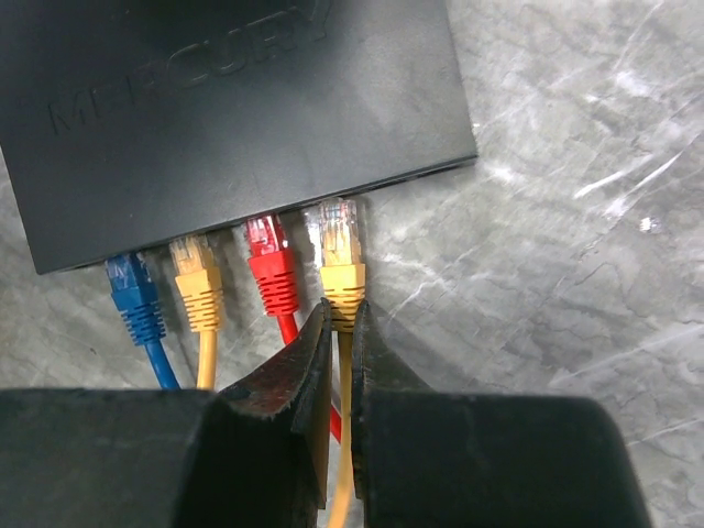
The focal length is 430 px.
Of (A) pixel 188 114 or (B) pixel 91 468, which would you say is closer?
(B) pixel 91 468

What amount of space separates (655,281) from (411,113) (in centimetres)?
9.3

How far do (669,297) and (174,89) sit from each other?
17.3cm

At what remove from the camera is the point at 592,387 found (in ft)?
0.469

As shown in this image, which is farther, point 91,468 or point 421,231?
point 421,231

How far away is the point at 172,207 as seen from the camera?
146 millimetres

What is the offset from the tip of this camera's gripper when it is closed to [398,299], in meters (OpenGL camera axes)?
(0.019, 0.005, -0.005)

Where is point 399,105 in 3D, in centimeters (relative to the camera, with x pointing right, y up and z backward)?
(1.2, 4.7, -13.0)

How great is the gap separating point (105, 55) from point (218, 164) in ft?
0.180

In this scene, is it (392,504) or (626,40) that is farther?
(626,40)

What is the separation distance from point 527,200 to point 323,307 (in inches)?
2.93

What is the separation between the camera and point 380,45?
0.427ft

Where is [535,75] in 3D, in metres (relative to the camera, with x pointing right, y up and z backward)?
(0.055, 0.059, -0.135)

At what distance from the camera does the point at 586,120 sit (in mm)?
134

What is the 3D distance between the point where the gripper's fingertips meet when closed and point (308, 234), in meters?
0.032

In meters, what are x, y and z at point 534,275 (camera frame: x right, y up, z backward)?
(0.057, -0.005, -0.143)

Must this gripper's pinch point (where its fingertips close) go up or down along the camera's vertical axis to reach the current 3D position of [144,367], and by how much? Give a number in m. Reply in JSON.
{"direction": "down", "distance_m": 0.026}

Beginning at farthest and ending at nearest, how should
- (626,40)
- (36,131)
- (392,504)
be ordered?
(36,131) > (626,40) > (392,504)

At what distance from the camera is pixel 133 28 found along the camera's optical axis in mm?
141

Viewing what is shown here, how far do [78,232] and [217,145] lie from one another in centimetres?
6.2

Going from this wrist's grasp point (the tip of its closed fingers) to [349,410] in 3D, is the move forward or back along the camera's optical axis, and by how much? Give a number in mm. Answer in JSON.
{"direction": "back", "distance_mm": 109}

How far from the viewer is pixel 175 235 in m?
0.148

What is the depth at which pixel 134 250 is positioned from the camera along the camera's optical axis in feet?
0.505

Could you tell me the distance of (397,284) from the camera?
153mm

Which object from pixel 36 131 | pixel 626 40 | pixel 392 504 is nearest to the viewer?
pixel 392 504

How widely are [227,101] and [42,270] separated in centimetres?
9.4

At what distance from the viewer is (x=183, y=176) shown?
144 millimetres
